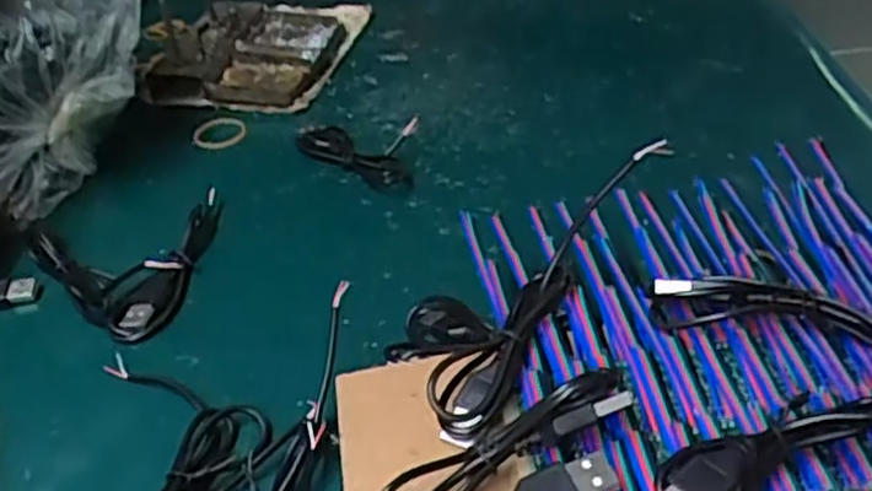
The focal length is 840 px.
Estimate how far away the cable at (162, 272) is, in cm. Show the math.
Edges: (28, 252), (223, 208)
Real size ≈ 9.7 cm
Size in the image = √((223 − 28)² + (252 − 208)²) = 200 px
Depth = focal length × real size / size in the image = 840 × 9.7 / 200 = 40.7 cm
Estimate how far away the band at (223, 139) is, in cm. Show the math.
Edges: (192, 142), (246, 125)
Real size ≈ 3.5 cm
Size in the image = √((246 − 192)² + (142 − 125)²) = 57 px
Depth = focal length × real size / size in the image = 840 × 3.5 / 57 = 51.6 cm
